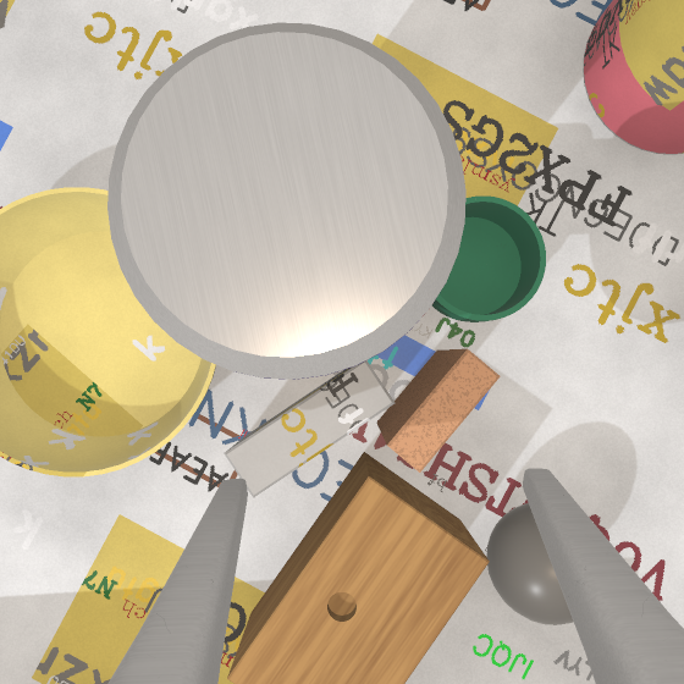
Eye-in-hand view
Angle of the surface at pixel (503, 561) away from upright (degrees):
27
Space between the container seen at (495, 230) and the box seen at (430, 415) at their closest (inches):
0.5
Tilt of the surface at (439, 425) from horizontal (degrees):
0
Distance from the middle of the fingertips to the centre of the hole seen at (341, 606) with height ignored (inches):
1.7
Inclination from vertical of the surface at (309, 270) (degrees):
90
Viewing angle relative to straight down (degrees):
1
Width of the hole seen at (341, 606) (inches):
0.4
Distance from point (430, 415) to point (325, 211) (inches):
3.2
